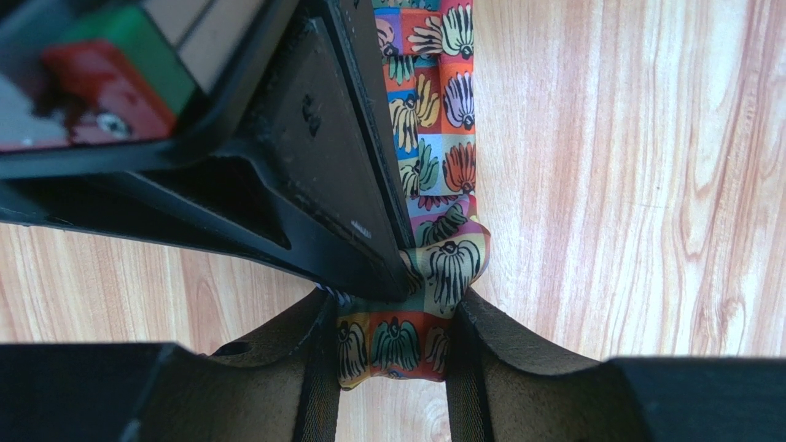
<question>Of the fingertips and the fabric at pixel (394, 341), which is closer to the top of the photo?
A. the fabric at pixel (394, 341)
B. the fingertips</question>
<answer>B</answer>
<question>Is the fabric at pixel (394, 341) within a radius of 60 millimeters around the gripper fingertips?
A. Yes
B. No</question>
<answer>A</answer>
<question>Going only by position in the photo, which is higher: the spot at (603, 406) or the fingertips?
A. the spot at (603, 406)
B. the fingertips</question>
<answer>B</answer>
